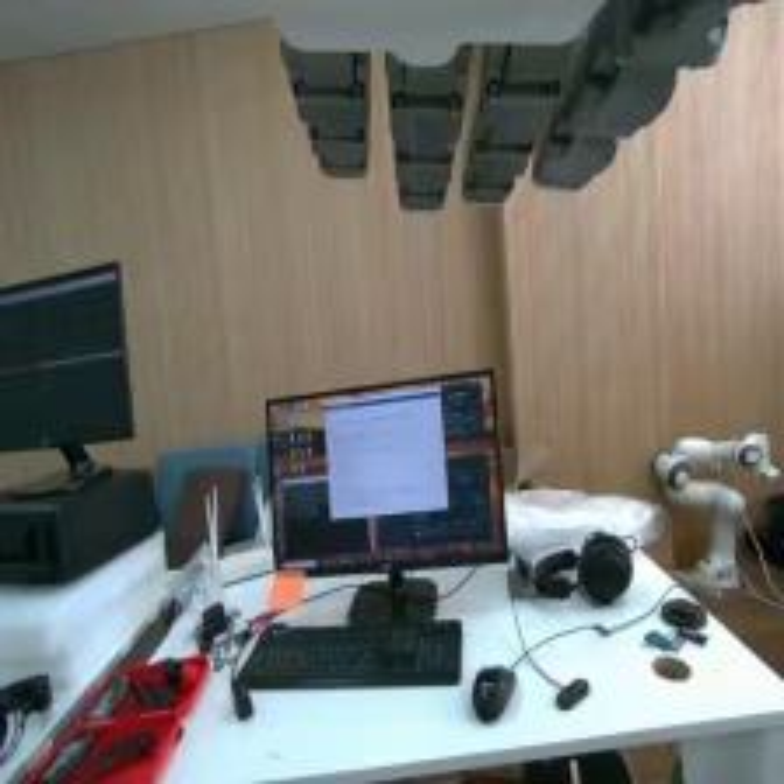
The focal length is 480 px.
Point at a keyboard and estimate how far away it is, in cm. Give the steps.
Pixel: (400, 656)
Opposite edges: (249, 659), (459, 652)
Size in the image = √((459 - 249)² + (659 - 652)²) = 210 px
True size ≈ 42.1 cm
Depth = focal length × true size / size in the image = 480 × 42.1 / 210 = 96.2 cm
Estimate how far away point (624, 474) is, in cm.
251.4
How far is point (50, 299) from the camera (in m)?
1.171
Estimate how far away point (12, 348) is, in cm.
121.3
